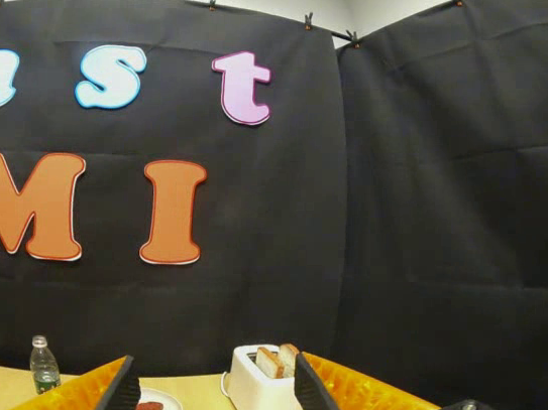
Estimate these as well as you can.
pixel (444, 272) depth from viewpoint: 73.2 cm
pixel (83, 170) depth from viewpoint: 71.0 cm
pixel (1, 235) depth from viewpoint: 60.0 cm
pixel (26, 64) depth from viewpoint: 63.5 cm
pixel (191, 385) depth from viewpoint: 69.6 cm
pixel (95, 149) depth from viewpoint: 72.8 cm
